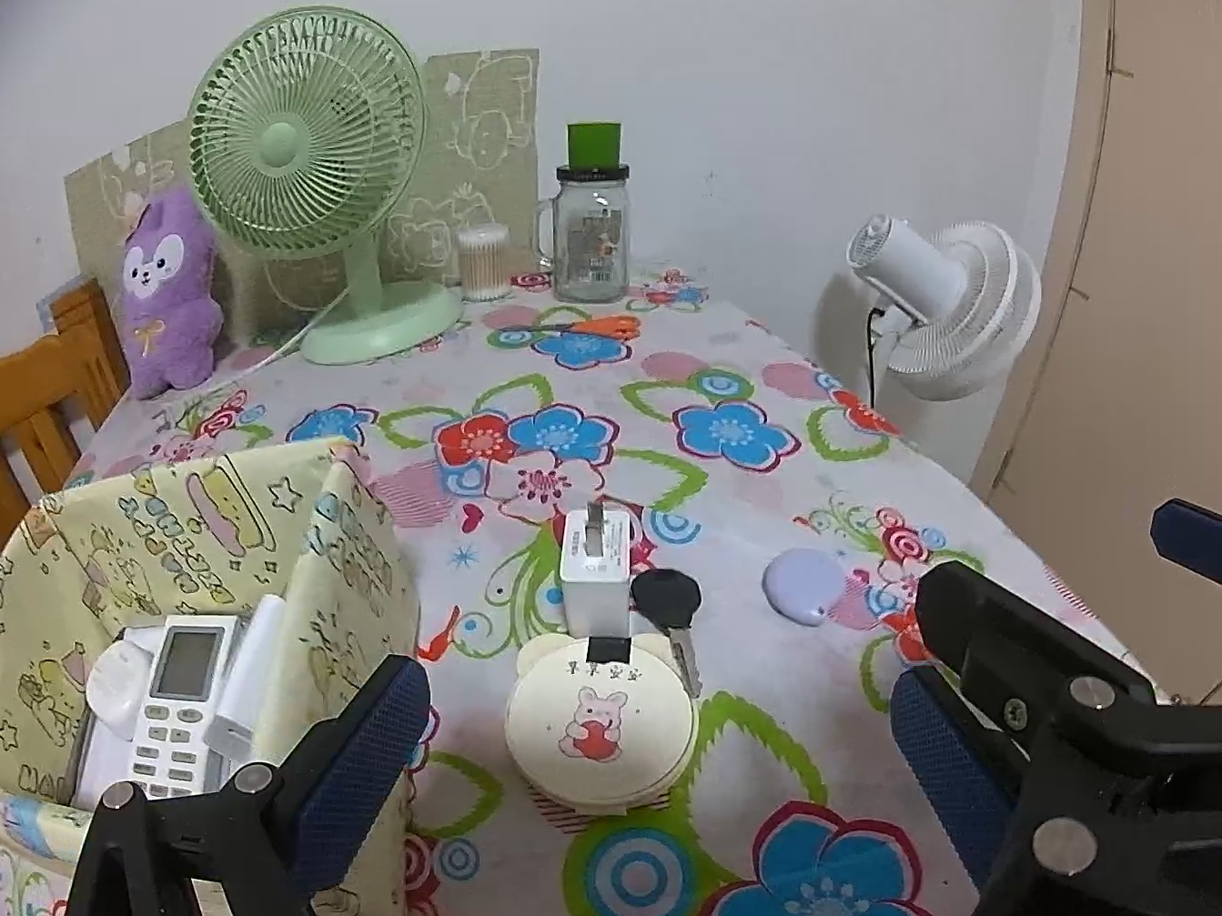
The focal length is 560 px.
Q: If this image were projected onto a see-through screen, is the yellow fabric basket at x=350, y=584 on the left or right for viewers behind the screen?
A: right
Q: In a horizontally flipped copy of this photo, which side of the green lid would the lilac oval tag at x=804, y=584 be on: right or left?
A: left
Q: Would an on-camera flash light the green desk fan less strongly than the green lid?
A: no
Q: Of the green desk fan and the black key at x=668, y=598, how many sit further right in the photo than the black key at x=668, y=598: none or one?
A: none
Q: If the image were flipped vertically, which would be further left, the bunny or the lilac oval tag at x=804, y=584?
A: the bunny
Q: Would the green lid lead if the green lid and the black key at x=668, y=598 got reeled in toward the camera together?
A: no
